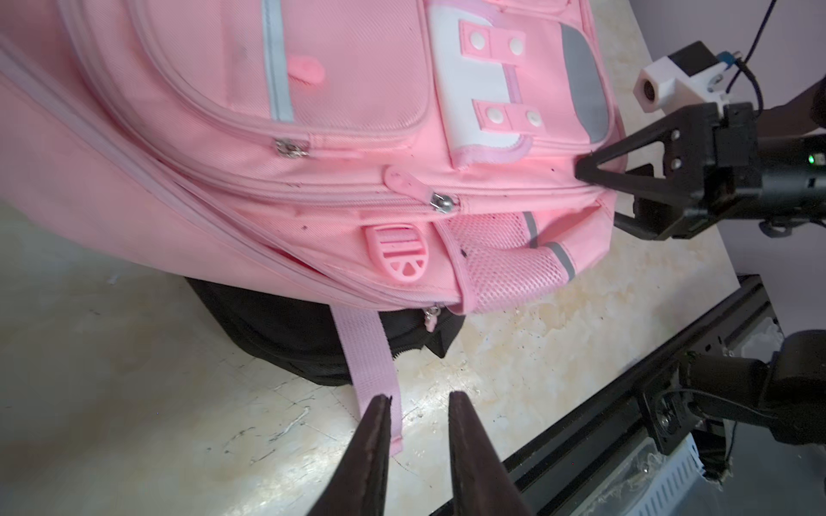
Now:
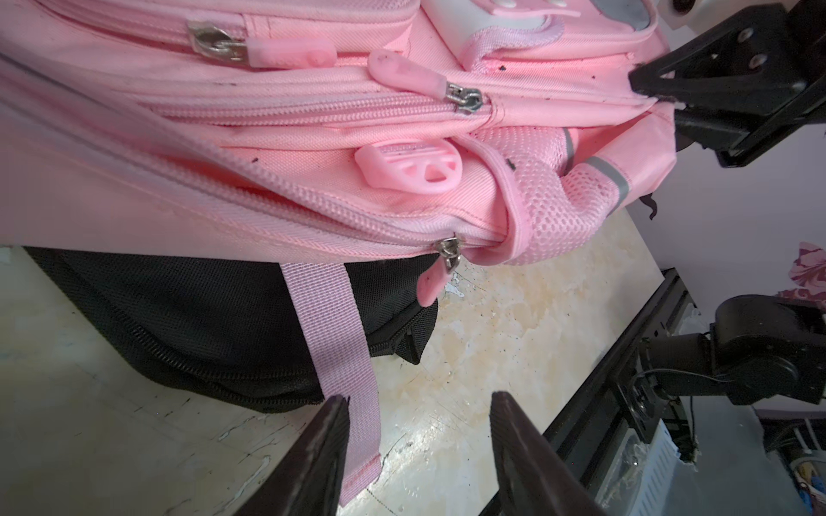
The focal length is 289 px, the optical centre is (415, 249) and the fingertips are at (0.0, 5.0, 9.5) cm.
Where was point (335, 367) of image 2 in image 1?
[364, 368]
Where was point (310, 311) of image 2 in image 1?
[348, 332]
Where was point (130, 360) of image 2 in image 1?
[225, 329]
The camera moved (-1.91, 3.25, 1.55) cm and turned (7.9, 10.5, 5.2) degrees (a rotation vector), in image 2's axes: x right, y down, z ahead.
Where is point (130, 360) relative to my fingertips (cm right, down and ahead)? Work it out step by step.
Same point in image 1: (225, 329)
Lens distortion: small
Corrected for the turn = (225, 329) rotated by (-7.9, -10.5, -5.2) degrees = (135, 415)
Disparity in y = 415 - 360 = 55 px
Pixels from centre = 415 - 249 = 166 px
Depth = (focal length * move down - pixels from centre * move ahead) / disparity = (289 * 3.25 - 166 * 1.55) / 55 = (939.25 - 257.3) / 55 = 681.95 / 55 = 12.4 cm
Right of the camera: about -12.3 cm
Down from the camera: about 4.5 cm
Offset = (right, down, depth) - fingertips = (-12.3, 4.5, 12.4) - (0.0, 5.0, 9.5) = (-12.3, -0.5, 2.9) cm
Between the fingers? no
